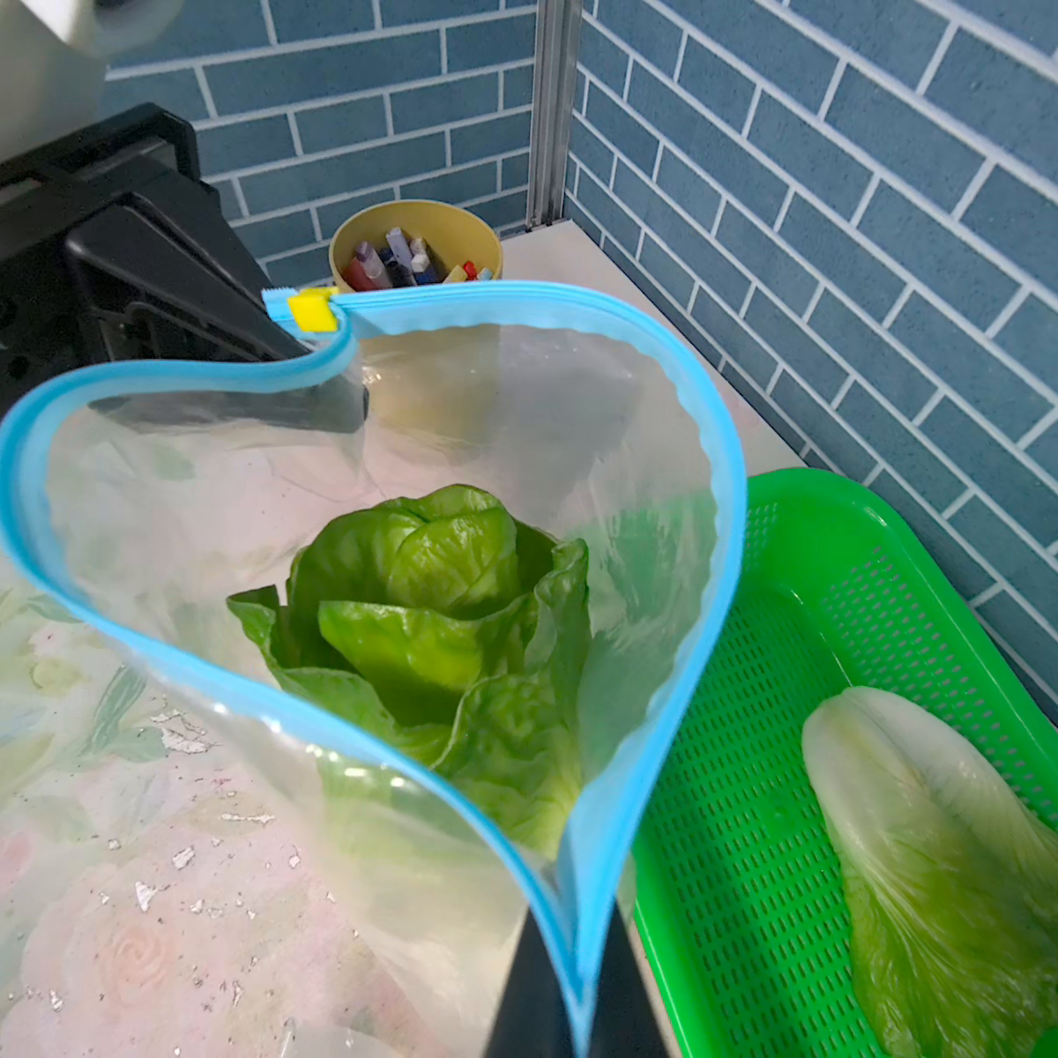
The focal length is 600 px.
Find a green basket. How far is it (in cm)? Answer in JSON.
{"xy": [851, 611], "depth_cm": 44.6}
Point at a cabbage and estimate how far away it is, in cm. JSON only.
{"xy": [998, 935], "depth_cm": 29.4}
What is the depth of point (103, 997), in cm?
31.8
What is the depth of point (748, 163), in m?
0.511
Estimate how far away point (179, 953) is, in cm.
33.1
